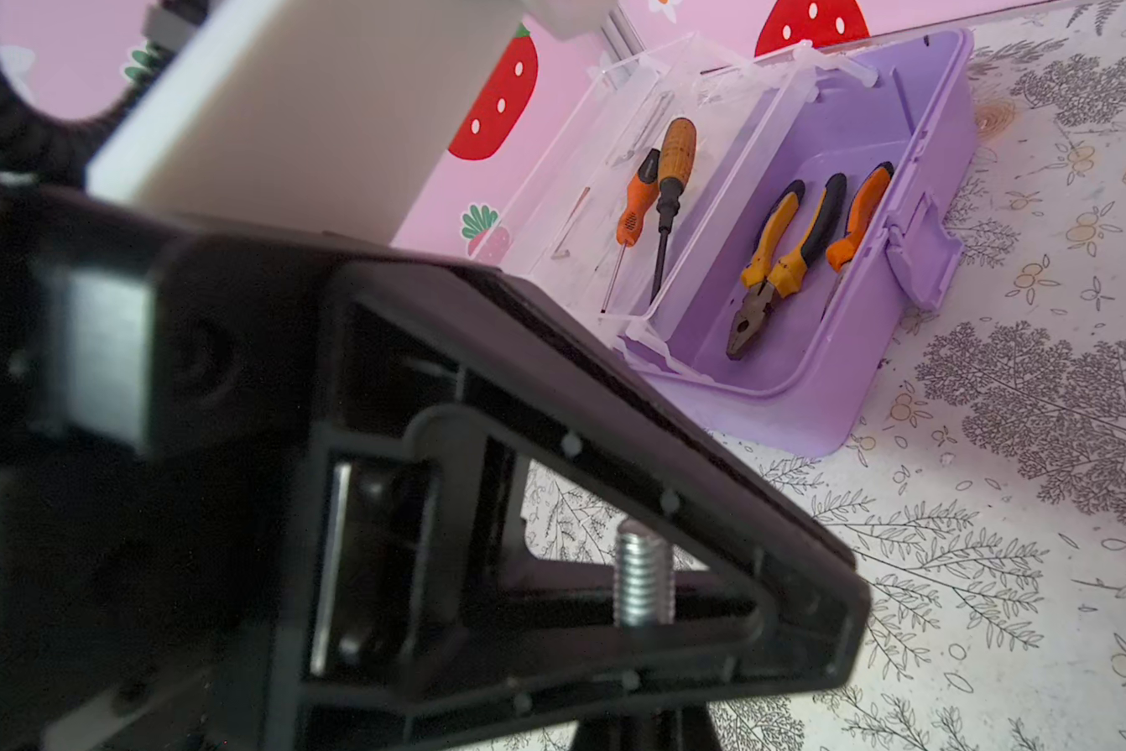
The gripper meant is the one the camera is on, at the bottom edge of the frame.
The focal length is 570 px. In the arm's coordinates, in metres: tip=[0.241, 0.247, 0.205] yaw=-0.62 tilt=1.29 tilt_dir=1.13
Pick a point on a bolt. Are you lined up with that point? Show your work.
Bolt: pixel (641, 571)
Where the gripper would land, going straight down: (641, 716)
Error right in the image ≈ 0.015 m
Error up in the image ≈ 0.010 m
Image right, in the arm's axes = (cos(yaw), sin(yaw)) = (cos(-0.62), sin(-0.62)) = (0.814, -0.581)
Image up, in the arm's axes = (-sin(yaw), cos(yaw)) = (0.581, 0.814)
Move = error right * image right + error up * image up = 0.015 * (0.814, -0.581) + 0.010 * (0.581, 0.814) = (0.018, -0.001) m
Goal = tip + move = (0.241, 0.247) + (0.018, -0.001) = (0.259, 0.246) m
Distance to move = sqrt(0.018^2 + (-0.001)^2) = 0.018 m
Lined up (within 0.02 m)? 0.018 < 0.02, so yes
